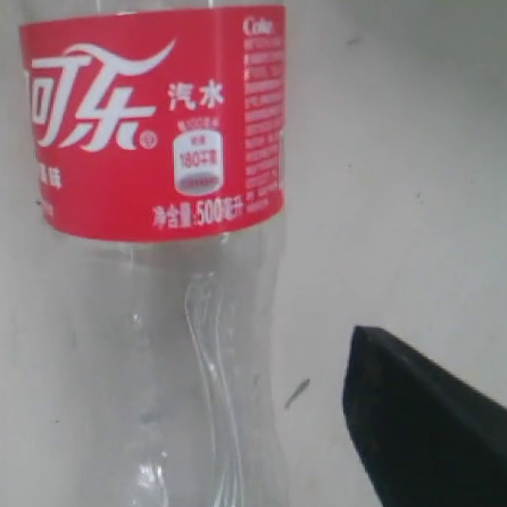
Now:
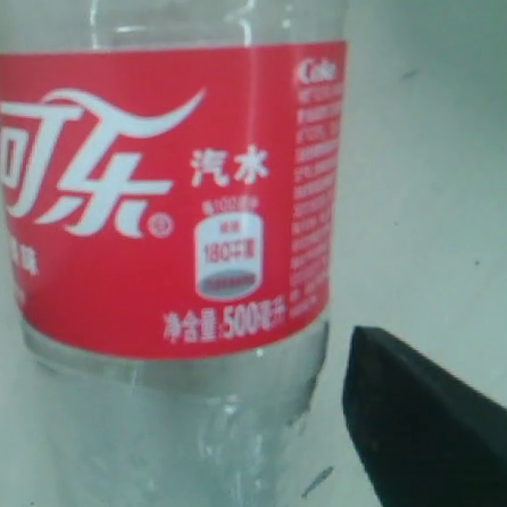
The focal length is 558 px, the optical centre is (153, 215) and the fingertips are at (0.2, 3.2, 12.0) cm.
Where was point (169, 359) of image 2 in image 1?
[158, 241]
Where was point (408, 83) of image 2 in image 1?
[352, 49]
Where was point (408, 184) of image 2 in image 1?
[357, 134]
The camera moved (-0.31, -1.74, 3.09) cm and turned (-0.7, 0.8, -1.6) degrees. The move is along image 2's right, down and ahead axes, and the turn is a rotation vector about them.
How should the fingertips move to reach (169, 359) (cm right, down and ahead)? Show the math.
In image 1: (158, 241)
Lens distortion: small
With the camera's turn undone = (158, 241) rotated by (0.7, -0.8, 1.6) degrees = (150, 234)
Shift in y = 234 - 359 = -125 px
Pixels from centre = 234 - 215 = 19 px
Depth = (focal length * move down - pixels from centre * move ahead) / shift = (558 * (-1.74) - 19 * 3.09) / (-125) = (-970.92 - 58.71) / (-125) = -1029.63 / (-125) = 8.2 cm
Right of the camera = (x - centre x) * depth / focal length = (169 - 153) * 8.2 / 558 = 0.2 cm
Down from the camera = (y - centre y) * depth / focal length = (359 - 215) * 8.2 / 558 = 2.1 cm
Offset = (right, down, depth) - fingertips = (0.2, 2.1, 8.2) - (0.2, 3.2, 12.0) = (0.0, -1.1, -3.8) cm
Would closing now pinch that exact spot? no
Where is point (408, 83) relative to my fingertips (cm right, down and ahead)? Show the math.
In image 1: (352, 49)
Lens distortion: small
With the camera's turn undone = (352, 49) rotated by (0.7, -0.8, 1.6) degrees = (349, 48)
Shift in x = 349 - 408 = -59 px
Pixels from centre = 349 - 153 = 196 px
Depth = (focal length * move right - pixels from centre * move ahead) / shift = (558 * (-0.31) - 196 * 3.09) / (-59) = (-172.98 - 605.64) / (-59) = -778.62 / (-59) = 13.2 cm
Right of the camera = (x - centre x) * depth / focal length = (408 - 153) * 13.2 / 558 = 6.0 cm
Down from the camera = (y - centre y) * depth / focal length = (83 - 215) * 13.2 / 558 = -3.1 cm
Offset = (right, down, depth) - fingertips = (6.0, -3.1, 13.2) - (0.2, 3.2, 12.0) = (5.8, -6.3, 1.2) cm
Would closing now pinch that exact spot? no
